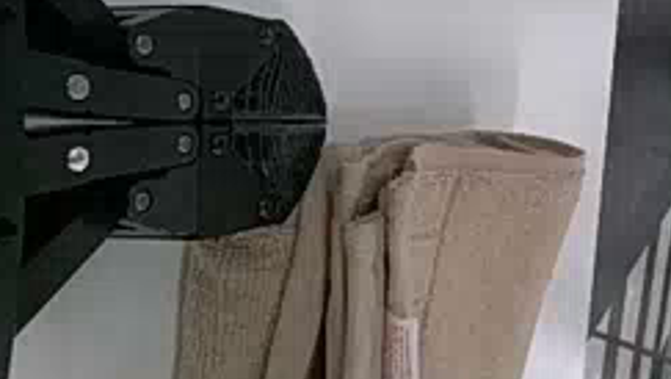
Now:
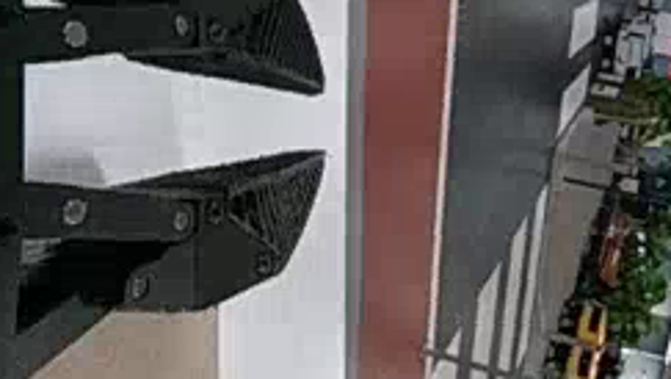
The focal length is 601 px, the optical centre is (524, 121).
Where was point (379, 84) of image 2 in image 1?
hidden
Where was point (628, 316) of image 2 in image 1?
out of view
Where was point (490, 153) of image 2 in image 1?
[642, 133]
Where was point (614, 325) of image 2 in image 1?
out of view
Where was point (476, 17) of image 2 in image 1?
out of view
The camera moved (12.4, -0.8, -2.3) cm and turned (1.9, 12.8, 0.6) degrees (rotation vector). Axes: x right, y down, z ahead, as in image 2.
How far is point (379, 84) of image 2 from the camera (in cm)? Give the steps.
Same point in image 1: hidden, so can't triangulate
Estimated depth ~ 260.6 cm
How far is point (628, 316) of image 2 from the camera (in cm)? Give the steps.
Same point in image 1: out of view, so can't triangulate
Estimated depth ~ 1042.7 cm
